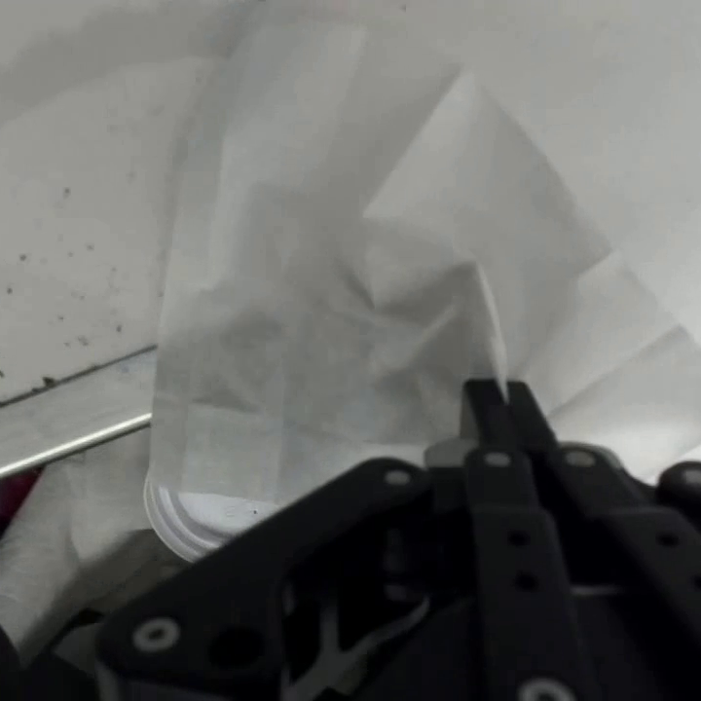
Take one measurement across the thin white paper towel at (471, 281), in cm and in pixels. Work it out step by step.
Real size: about 12.1 cm
Endpoints: (171, 246), (657, 304)
Size in the image = sqrt((657 - 171)^2 + (304 - 246)^2) = 489 px
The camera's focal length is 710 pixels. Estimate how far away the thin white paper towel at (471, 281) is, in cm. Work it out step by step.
Depth = focal length * real size / size in the image = 710 * 12.1 / 489 = 17.6 cm
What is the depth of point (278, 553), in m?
0.100
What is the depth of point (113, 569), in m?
0.416
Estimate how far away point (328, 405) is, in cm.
18.1
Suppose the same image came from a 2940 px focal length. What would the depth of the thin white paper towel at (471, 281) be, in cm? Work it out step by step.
Depth = focal length * real size / size in the image = 2940 * 12.1 / 489 = 72.7 cm
